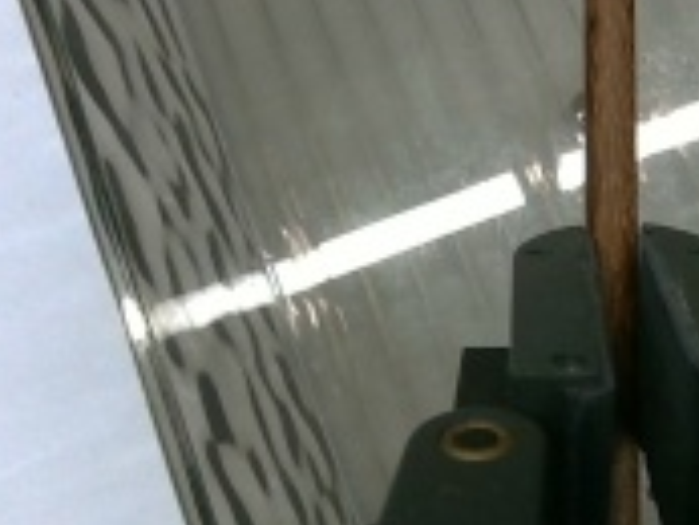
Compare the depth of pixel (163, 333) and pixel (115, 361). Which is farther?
pixel (115, 361)

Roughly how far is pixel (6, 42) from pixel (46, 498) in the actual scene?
9.7 centimetres

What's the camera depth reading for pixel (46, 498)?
19.1 centimetres

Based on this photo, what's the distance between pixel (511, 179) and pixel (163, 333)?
8.9 centimetres

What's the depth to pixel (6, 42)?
20.9 centimetres

